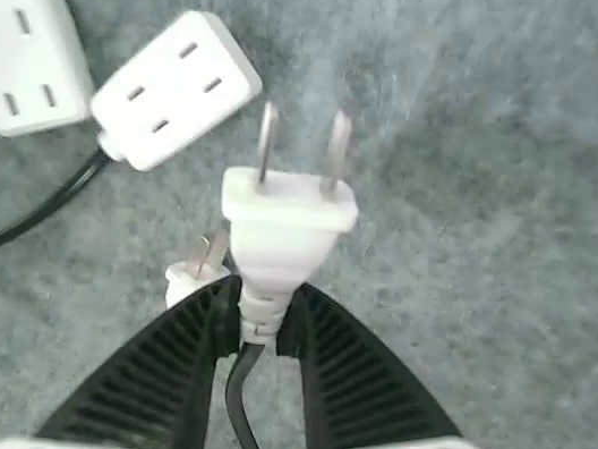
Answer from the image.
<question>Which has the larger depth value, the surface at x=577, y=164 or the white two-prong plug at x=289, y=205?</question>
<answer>surface at x=577, y=164</answer>
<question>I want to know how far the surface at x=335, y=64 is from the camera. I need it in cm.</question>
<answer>17.1</answer>
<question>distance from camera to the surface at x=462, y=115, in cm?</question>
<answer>17.8</answer>
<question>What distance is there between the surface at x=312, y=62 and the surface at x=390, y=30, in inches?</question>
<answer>1.1</answer>
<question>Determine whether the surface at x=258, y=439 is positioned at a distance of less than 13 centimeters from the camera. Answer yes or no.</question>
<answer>No.</answer>
